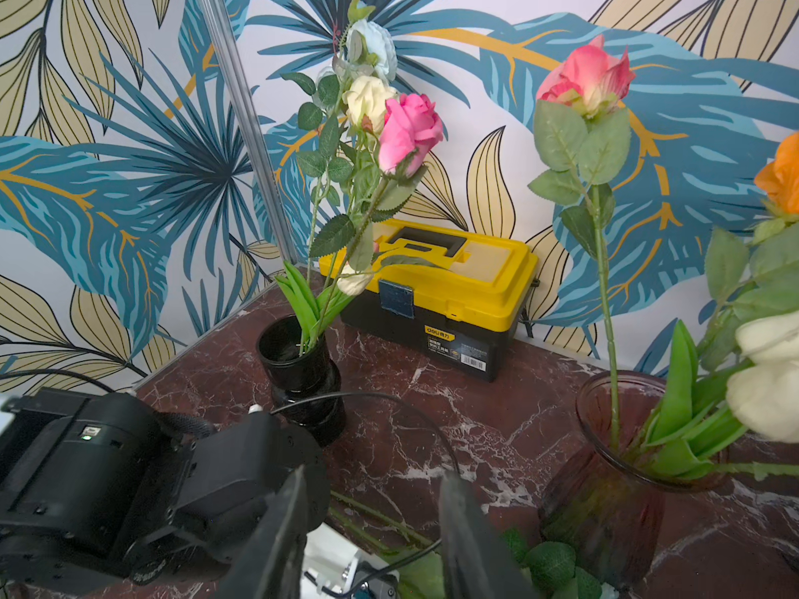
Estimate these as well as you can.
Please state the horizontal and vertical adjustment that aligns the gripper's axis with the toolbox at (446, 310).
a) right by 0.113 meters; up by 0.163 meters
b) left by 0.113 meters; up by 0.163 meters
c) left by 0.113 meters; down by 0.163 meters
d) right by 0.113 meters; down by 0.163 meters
d
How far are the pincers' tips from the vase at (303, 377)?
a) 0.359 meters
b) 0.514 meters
a
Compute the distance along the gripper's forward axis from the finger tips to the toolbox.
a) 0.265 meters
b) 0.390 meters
b
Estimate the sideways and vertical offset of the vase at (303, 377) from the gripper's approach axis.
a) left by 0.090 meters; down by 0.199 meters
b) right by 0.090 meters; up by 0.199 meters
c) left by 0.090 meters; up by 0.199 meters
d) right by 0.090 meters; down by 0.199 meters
a
